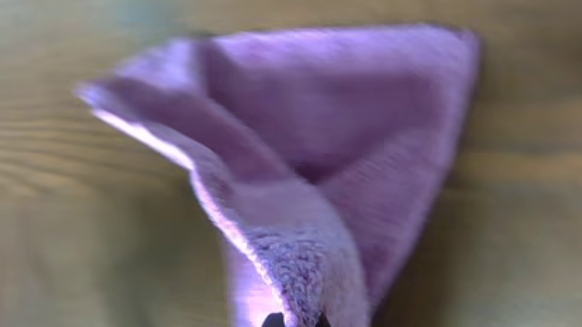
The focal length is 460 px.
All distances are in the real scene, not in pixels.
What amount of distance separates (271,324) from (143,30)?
0.326m

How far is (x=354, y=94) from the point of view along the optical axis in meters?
0.252

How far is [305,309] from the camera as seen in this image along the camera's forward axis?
0.084 metres

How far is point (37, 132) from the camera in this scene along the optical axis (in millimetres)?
419

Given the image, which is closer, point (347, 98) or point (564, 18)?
point (564, 18)

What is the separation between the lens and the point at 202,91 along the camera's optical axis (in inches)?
11.80

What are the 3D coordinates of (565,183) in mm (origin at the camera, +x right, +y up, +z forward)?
(122, -9, 201)

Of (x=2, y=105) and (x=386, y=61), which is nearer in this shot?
(x=386, y=61)

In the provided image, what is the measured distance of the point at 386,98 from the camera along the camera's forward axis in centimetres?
24.3

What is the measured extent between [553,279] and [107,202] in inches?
12.06

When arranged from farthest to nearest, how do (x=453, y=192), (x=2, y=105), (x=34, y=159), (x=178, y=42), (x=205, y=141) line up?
(x=2, y=105)
(x=34, y=159)
(x=178, y=42)
(x=205, y=141)
(x=453, y=192)

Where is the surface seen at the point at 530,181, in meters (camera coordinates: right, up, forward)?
(0.110, -0.008, 0.208)

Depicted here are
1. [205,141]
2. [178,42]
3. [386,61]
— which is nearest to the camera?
[386,61]

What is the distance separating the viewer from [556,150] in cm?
20.5

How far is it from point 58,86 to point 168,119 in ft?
0.590

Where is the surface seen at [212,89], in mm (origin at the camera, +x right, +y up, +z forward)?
(-51, 48, 299)

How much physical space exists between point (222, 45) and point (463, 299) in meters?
0.213

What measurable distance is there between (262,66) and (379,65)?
75mm

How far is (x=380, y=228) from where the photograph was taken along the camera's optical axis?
0.768 feet

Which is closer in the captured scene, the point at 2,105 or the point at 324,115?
the point at 324,115

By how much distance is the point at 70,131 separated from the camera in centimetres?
39.3

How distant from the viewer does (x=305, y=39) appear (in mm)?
274

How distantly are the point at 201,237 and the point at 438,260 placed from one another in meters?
0.156
